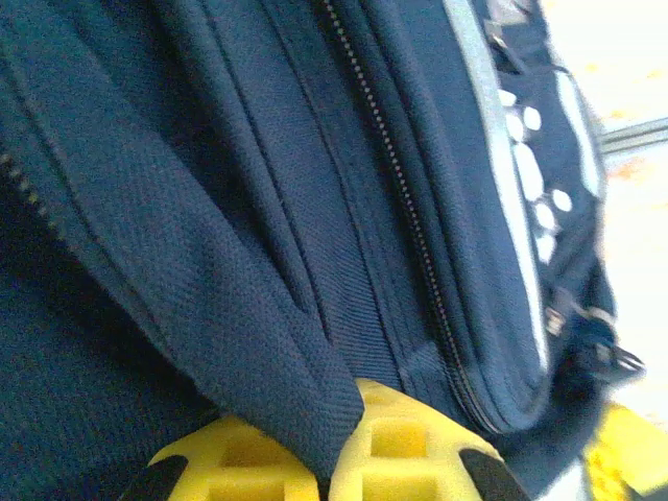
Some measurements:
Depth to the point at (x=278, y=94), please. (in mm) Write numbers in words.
eighty-three millimetres
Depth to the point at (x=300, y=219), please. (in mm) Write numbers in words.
eighty-five millimetres
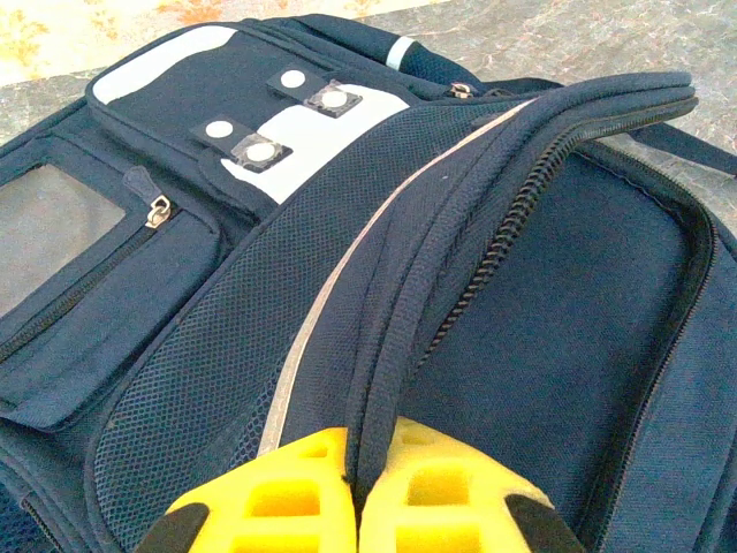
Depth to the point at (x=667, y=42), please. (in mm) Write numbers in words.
four hundred eight millimetres
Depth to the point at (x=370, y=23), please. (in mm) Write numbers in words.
four hundred eleven millimetres
